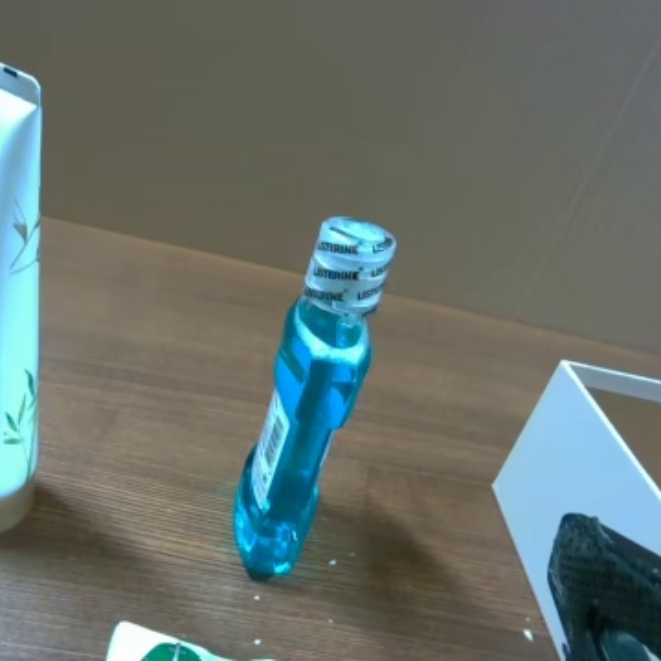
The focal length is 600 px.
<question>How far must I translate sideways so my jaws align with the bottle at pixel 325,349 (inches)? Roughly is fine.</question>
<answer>right by 1</answer>
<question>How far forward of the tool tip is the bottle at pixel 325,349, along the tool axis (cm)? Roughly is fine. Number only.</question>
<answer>14</answer>
